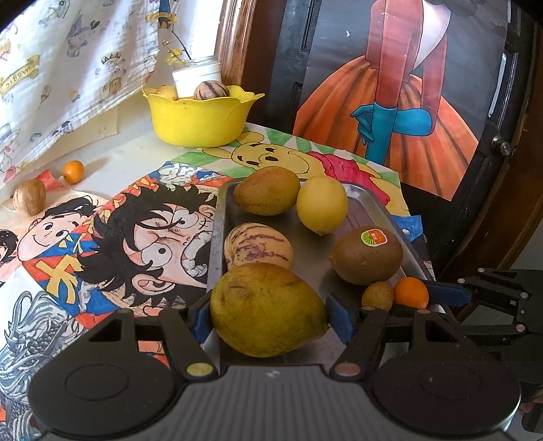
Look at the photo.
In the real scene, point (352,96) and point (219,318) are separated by 0.726 m, point to point.
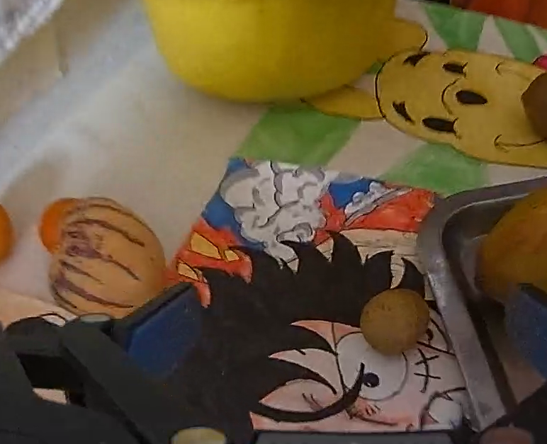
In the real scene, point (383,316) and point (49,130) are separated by 0.261 m, point to point.
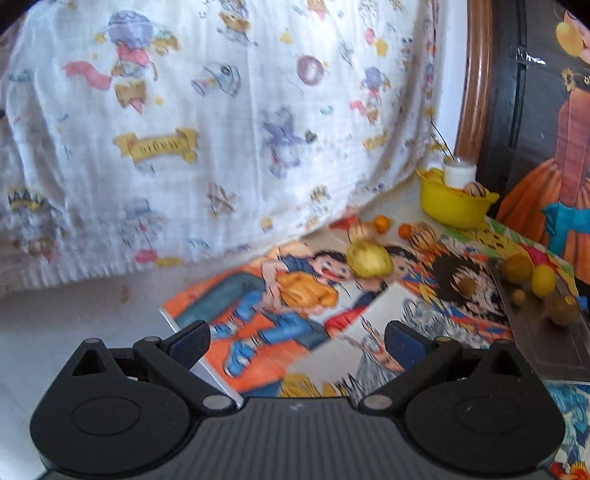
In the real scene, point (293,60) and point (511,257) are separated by 0.462 m, point to point.
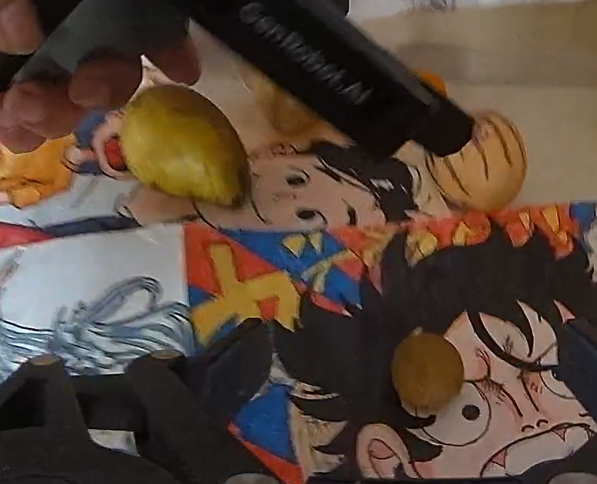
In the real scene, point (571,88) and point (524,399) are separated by 0.306 m, point to point.
